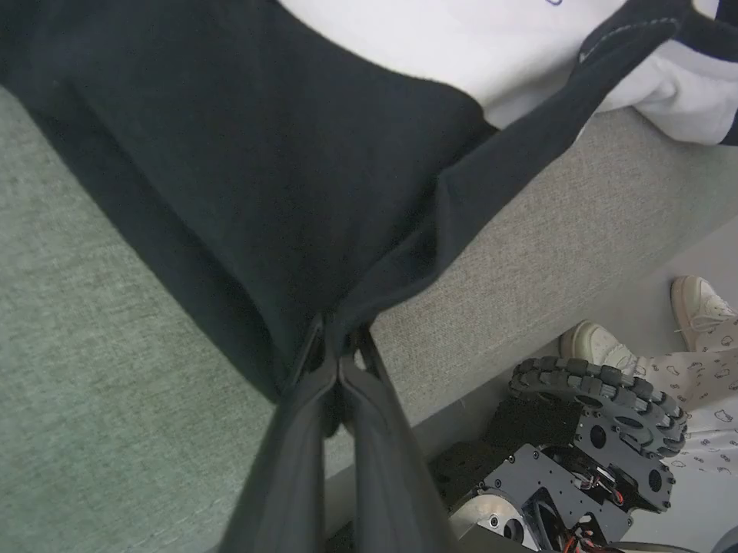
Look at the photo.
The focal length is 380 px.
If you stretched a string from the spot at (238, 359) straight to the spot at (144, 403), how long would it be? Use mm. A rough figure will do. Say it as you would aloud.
twenty-eight millimetres

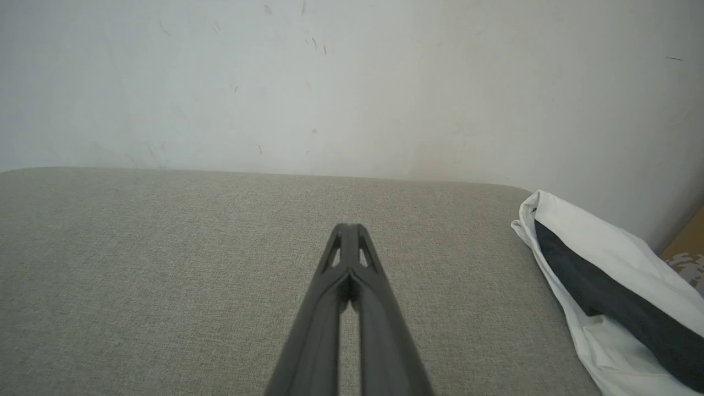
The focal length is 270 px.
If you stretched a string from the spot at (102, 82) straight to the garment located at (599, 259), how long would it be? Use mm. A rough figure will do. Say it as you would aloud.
eight hundred eighty-one millimetres

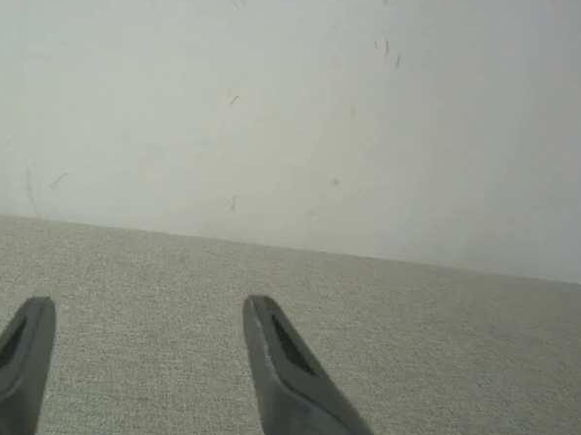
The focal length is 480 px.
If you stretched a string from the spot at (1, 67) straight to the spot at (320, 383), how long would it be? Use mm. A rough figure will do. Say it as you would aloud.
five hundred sixty-six millimetres

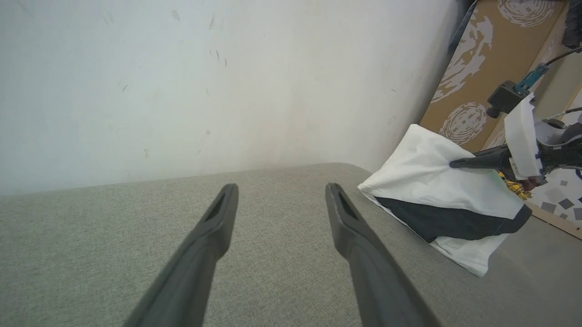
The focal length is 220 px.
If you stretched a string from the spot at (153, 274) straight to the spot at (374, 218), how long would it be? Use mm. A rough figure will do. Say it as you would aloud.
three hundred twenty-five millimetres

